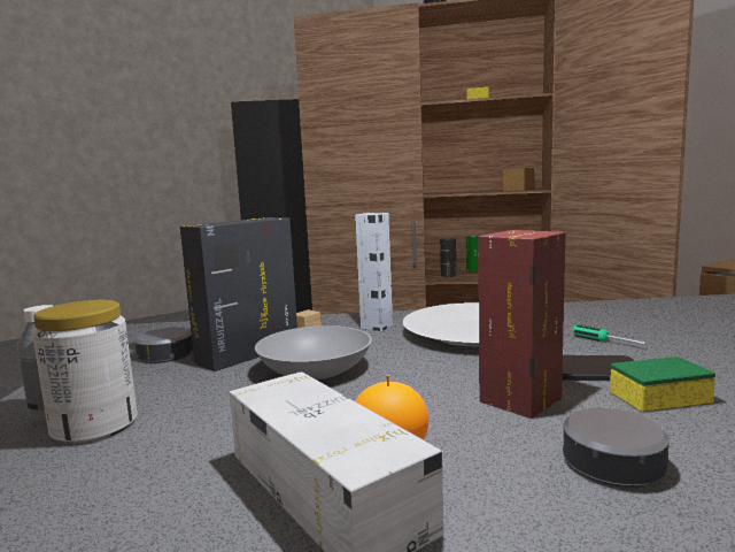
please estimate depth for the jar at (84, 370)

53.8 cm.

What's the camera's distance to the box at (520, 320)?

55.3 cm.

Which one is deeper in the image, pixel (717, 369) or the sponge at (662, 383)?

Pixel (717, 369).

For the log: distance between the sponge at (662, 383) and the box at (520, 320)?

17.0 cm.

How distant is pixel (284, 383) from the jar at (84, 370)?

21.2 cm.

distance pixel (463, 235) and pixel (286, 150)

117.9 cm.

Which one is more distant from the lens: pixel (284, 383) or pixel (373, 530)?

Pixel (284, 383).

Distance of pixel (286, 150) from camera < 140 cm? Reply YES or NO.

NO.

